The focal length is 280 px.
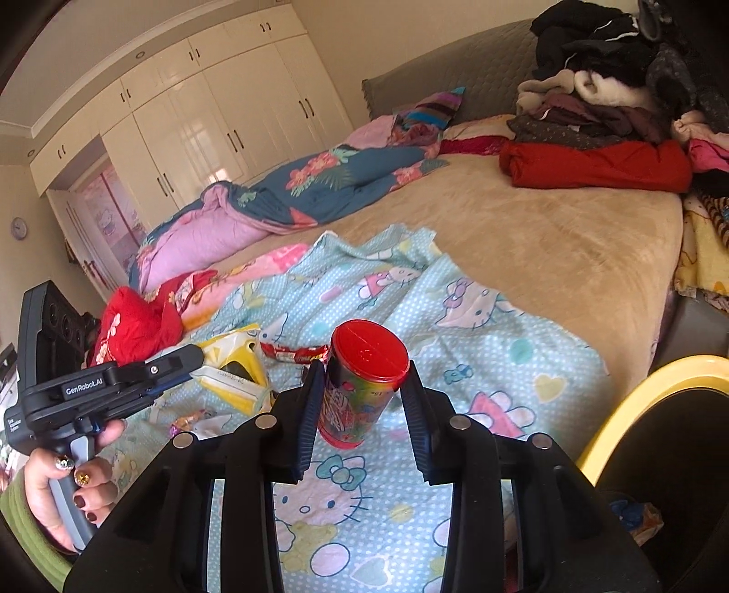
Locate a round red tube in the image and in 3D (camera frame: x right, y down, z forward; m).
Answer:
[360,383], at (-0.001, 0.031, 0.099)

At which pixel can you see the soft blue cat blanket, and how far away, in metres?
(456, 319), 0.286 metres

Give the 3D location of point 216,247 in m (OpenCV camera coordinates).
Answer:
(-0.622, -0.220, 1.060)

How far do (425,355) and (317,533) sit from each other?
0.631 ft

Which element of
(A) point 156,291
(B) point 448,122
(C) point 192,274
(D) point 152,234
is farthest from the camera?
(B) point 448,122

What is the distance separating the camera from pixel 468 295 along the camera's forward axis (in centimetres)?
29.5

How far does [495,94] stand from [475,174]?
0.742 m

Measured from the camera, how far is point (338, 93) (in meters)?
2.415

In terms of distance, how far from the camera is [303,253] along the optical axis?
622 mm

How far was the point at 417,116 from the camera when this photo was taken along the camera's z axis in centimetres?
125.4

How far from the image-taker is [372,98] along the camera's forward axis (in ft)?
5.887

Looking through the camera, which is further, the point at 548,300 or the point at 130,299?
the point at 130,299

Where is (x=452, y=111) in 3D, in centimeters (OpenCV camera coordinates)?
(47.0, -98.8, 117.5)

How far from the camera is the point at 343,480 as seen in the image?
7.66 inches

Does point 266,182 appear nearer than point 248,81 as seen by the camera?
Yes

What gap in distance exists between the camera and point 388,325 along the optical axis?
312 mm

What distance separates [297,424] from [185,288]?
694mm

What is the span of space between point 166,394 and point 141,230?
3459 millimetres

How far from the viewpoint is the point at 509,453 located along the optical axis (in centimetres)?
6.2
